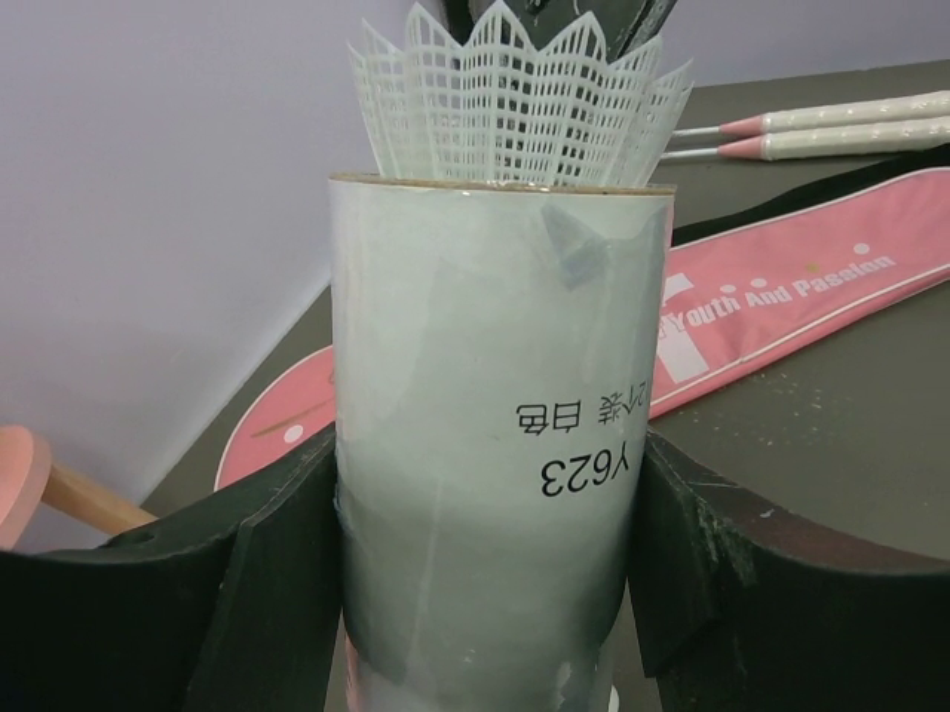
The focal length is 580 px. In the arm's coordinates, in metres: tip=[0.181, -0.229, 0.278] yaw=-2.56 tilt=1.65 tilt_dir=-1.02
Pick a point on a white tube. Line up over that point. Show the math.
White tube: at (496, 310)
Spot straight below the gripper: (685, 697)
Gap right in the picture ≈ 0.030 m (measured in the arm's xy plane; from this camera angle, the point appears left of the landing spot)
Gap up in the picture ≈ -0.033 m (measured in the arm's xy plane; from this camera angle, the point appears above the landing spot)
Picture right, in the arm's axes = (cos(yaw), sin(yaw)) = (cos(-2.56), sin(-2.56)) = (-0.836, -0.549)
Picture up, in the arm's axes = (-sin(yaw), cos(yaw)) = (0.549, -0.836)
Move = gap right * picture right + gap up * picture up = 0.030 * (-0.836, -0.549) + (-0.033) * (0.549, -0.836) = (-0.043, 0.011) m
New position = tip + move = (0.181, -0.229) + (-0.043, 0.011) = (0.138, -0.218) m
Length of the move = sqrt((-0.043)^2 + 0.011^2) = 0.044 m
Lined up already (within 0.02 m)? 0.044 >= 0.02, so no
